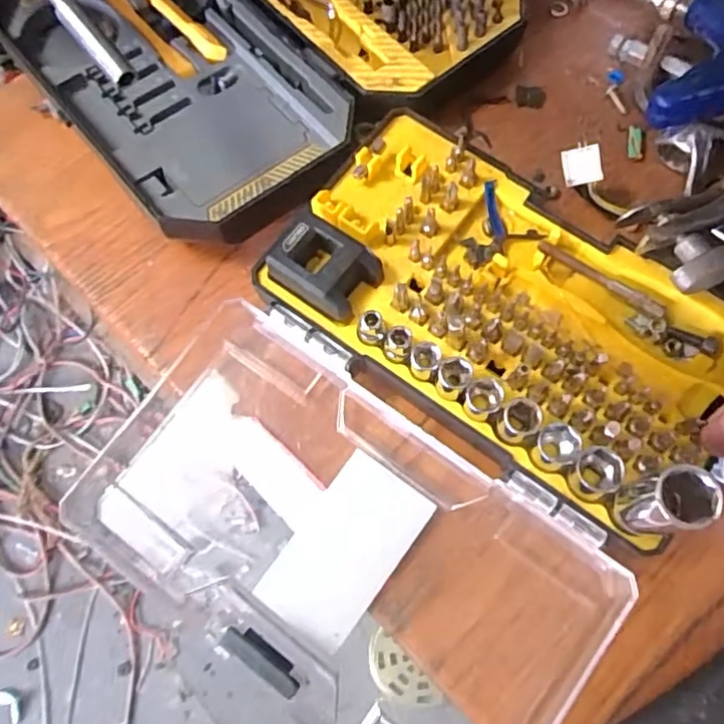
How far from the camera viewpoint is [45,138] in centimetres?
31.0

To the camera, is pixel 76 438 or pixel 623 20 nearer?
pixel 623 20

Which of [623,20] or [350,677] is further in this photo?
[623,20]

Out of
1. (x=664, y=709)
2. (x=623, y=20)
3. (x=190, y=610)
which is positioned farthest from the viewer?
(x=190, y=610)

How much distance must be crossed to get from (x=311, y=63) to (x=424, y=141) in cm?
6.8

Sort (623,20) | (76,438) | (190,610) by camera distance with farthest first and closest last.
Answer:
(76,438) > (190,610) > (623,20)

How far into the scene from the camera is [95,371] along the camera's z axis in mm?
1057

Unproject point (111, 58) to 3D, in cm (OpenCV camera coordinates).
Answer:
(-9.0, -10.9, 21.8)

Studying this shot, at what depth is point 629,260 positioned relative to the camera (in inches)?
9.75

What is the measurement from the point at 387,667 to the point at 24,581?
0.944m

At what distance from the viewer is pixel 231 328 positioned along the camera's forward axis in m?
0.259

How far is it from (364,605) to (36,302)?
3.485 feet

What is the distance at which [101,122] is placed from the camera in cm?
28.7

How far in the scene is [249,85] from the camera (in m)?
0.290

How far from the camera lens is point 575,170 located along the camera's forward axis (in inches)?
10.28

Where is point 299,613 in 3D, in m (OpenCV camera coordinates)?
(-0.024, 0.096, 0.226)

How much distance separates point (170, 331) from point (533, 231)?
0.546 feet

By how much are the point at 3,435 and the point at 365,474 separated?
1.013m

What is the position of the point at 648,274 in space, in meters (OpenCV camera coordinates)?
(0.119, -0.036, 0.246)

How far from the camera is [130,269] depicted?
28.1 centimetres

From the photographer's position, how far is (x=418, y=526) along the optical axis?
0.232 metres

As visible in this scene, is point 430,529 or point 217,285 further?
point 217,285

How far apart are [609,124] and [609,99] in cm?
1.4
